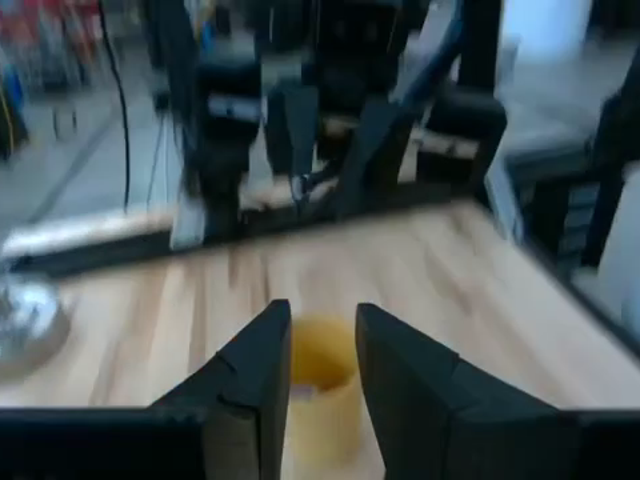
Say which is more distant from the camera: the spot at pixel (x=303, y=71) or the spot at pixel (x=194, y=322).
the spot at pixel (x=194, y=322)
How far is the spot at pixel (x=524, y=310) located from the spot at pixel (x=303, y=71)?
approximately 0.348 m
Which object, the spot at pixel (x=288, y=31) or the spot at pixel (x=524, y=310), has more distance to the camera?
the spot at pixel (x=524, y=310)
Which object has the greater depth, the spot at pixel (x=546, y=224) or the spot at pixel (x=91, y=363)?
the spot at pixel (x=546, y=224)
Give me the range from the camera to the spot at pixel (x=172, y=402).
approximately 0.059 m
